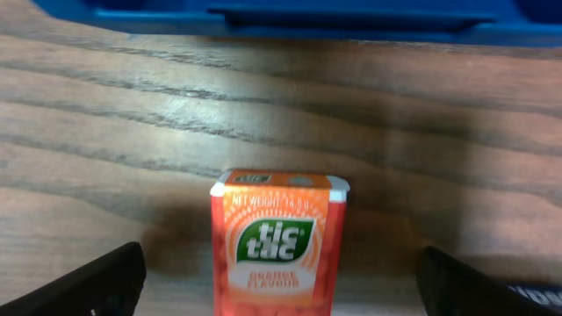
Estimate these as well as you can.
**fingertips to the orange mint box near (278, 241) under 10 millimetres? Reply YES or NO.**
NO

